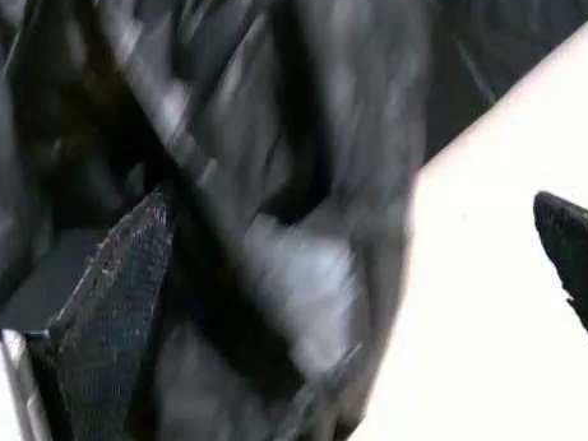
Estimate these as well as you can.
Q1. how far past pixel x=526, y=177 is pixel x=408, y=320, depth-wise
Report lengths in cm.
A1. 8.8 cm.

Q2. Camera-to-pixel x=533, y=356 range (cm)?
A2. 43.8 cm.

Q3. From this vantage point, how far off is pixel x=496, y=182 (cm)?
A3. 42.2 cm.

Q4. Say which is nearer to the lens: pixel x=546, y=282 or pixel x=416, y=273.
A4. Pixel x=546, y=282.

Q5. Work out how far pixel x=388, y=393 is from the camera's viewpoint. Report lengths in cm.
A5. 52.9 cm.

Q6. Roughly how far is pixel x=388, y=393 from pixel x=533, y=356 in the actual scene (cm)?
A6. 17.2 cm.

